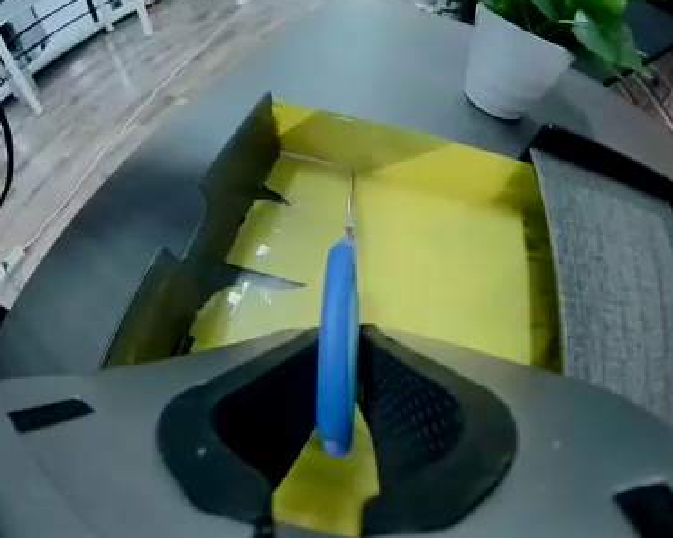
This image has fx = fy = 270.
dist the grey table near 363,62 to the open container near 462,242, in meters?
0.237
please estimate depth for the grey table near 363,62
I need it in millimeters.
251
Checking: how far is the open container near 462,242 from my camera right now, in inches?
6.8
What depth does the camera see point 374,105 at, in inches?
8.8
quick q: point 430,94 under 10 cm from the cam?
Nope
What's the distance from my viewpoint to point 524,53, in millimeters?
153
